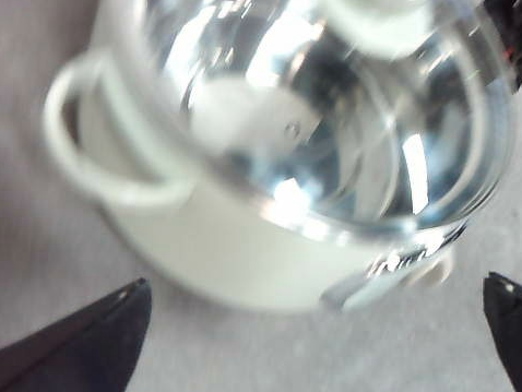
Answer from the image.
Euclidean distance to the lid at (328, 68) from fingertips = 29 cm.
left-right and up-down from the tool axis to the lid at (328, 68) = 1 cm right and 3 cm up.
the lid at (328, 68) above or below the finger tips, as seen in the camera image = Above.
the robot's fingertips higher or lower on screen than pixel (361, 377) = Higher.
